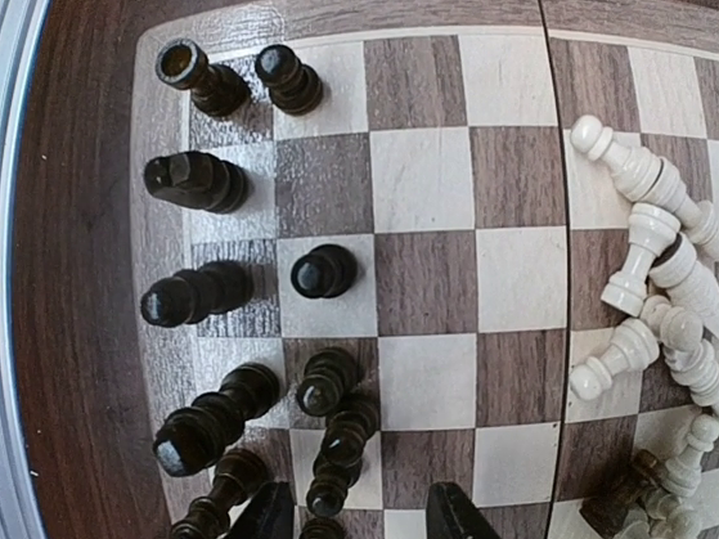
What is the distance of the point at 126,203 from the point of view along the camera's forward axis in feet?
0.533

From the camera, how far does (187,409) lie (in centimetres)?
9.2

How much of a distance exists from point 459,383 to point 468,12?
0.116 metres

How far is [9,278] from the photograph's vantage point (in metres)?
0.174

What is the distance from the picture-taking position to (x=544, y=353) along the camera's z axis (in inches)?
4.84

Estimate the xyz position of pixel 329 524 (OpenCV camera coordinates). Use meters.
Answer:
(-0.010, 0.088, 0.133)

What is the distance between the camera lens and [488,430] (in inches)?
4.98

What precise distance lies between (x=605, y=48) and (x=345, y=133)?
0.091m

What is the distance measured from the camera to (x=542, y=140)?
0.119 metres

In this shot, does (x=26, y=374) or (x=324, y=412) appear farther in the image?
(x=26, y=374)

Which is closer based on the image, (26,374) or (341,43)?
(341,43)

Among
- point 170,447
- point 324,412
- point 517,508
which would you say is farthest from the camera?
point 517,508

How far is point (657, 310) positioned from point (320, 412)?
0.329 feet

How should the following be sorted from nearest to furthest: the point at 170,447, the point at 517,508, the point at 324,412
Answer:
the point at 170,447 → the point at 324,412 → the point at 517,508

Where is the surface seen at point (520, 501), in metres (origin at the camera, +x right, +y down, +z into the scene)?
(0.055, 0.078, 0.126)

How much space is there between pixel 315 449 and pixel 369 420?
0.083 feet

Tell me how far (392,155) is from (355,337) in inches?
2.17

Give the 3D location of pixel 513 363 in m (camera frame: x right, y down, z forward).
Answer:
(0.047, 0.028, 0.124)

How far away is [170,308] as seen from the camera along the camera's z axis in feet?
0.309

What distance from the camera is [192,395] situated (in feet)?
0.455

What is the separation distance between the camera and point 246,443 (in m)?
0.137

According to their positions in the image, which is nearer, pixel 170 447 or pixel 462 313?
pixel 170 447

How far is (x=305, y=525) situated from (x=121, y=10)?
0.759ft
